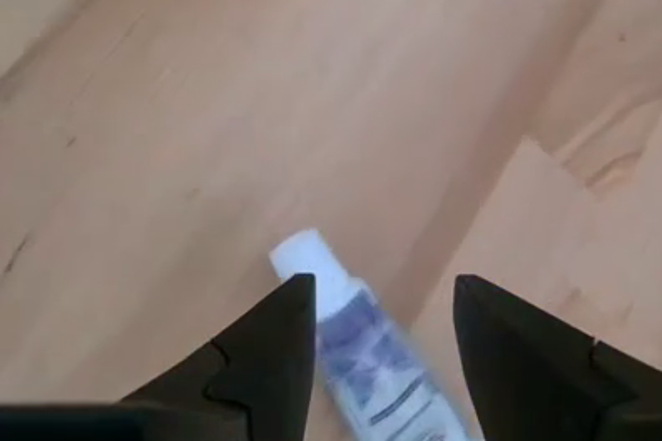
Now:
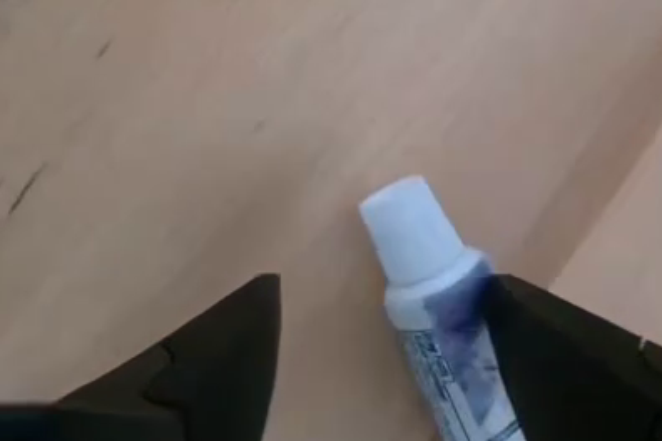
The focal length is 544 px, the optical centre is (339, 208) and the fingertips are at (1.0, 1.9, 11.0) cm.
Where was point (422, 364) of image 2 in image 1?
[321, 367]
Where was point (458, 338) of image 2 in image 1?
[342, 349]
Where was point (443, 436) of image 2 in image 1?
[344, 419]
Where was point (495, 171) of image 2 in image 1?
[379, 210]
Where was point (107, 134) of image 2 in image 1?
[79, 205]
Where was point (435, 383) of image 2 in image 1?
[329, 380]
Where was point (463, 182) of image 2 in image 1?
[354, 222]
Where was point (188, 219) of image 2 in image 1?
[145, 265]
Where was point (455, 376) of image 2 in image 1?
[341, 376]
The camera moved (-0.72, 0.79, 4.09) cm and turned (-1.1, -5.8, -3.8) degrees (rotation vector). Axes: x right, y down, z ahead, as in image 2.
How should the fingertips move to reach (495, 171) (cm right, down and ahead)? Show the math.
In image 1: (379, 210)
Lens distortion: small
With the camera's turn undone = (379, 210) rotated by (1.1, 5.8, 3.8) degrees = (435, 204)
Parallax in x = 435 − 495 = -60 px
Pixels from centre = 435 − 339 = 96 px
Depth = (focal length × move right − pixels from centre × move ahead) / parallax = (544 × (-0.72) − 96 × 4.09) / (-60) = (-391.68 − 392.64) / (-60) = -784.32 / (-60) = 13.1 cm
Right of the camera = (x − centre x) × depth / focal length = (495 − 339) × 13.1 / 544 = 3.8 cm
Down from the camera = (y − centre y) × depth / focal length = (171 − 208) × 13.1 / 544 = -0.9 cm
Offset = (right, down, depth) − fingertips = (3.8, -0.9, 13.1) − (1.0, 1.9, 11.0) = (2.8, -2.8, 2.1) cm
Between the fingers? no
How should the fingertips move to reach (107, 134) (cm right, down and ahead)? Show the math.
In image 1: (79, 205)
Lens distortion: small
With the camera's turn undone = (79, 205) rotated by (1.1, 5.8, 3.8) degrees = (145, 180)
Parallax in y = 180 − 134 = 46 px
Pixels from centre = 180 − 208 = -28 px
Depth = (focal length × move down − pixels from centre × move ahead) / parallax = (544 × 0.79 − (-28) × 4.09) / 46 = (429.76 − (-114.52)) / 46 = 544.28 / 46 = 11.8 cm
Right of the camera = (x − centre x) × depth / focal length = (107 − 339) × 11.8 / 544 = -5.0 cm
Down from the camera = (y − centre y) × depth / focal length = (134 − 208) × 11.8 / 544 = -1.6 cm
Offset = (right, down, depth) − fingertips = (-5.0, -1.6, 11.8) − (1.0, 1.9, 11.0) = (-6.0, -3.5, 0.8) cm
Between the fingers? no
